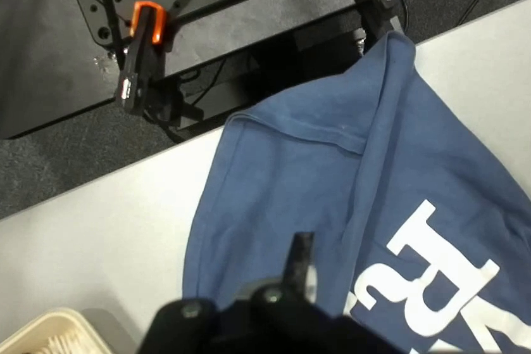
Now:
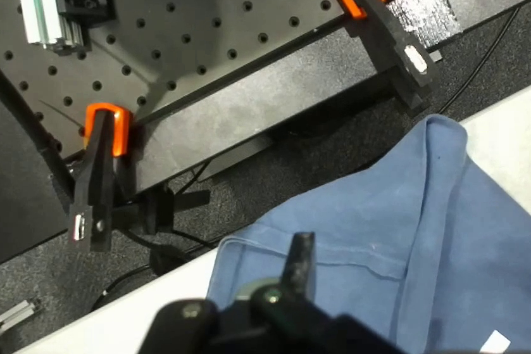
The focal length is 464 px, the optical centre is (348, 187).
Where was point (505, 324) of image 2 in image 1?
[433, 196]
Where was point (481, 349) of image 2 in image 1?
[415, 212]
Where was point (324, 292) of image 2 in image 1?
[301, 165]
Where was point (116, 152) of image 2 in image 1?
[155, 40]
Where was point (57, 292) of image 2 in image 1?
hidden
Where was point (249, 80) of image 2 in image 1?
out of view
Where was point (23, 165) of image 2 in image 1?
[74, 47]
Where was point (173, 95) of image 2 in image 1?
[201, 3]
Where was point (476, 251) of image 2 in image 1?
[416, 140]
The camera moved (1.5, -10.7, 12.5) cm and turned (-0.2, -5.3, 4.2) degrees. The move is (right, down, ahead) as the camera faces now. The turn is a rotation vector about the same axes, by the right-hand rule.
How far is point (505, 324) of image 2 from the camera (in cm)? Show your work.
Same point in image 1: (433, 196)
Lens distortion: small
Without the rotation = (433, 196) rotated by (0.2, 5.3, -4.2) degrees = (479, 187)
Parallax in y = 187 - 324 = -137 px
Pixels from centre = 187 - 187 = 0 px
Depth = (focal length × move down - pixels from centre × move ahead) / parallax = (464 × (-10.7) - 0 × 12.5) / (-137) = (-4964.8 - 0) / (-137) = -4964.8 / (-137) = 36.2 cm
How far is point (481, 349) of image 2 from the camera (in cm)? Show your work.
Same point in image 1: (415, 212)
Lens distortion: small
Without the rotation = (415, 212) rotated by (0.2, 5.3, -4.2) degrees = (461, 204)
Parallax in y = 204 - 349 = -145 px
Pixels from centre = 204 - 187 = 17 px
Depth = (focal length × move down - pixels from centre × move ahead) / parallax = (464 × (-10.7) - 17 × 12.5) / (-145) = (-4964.8 - 212.5) / (-145) = -5177.3 / (-145) = 35.7 cm
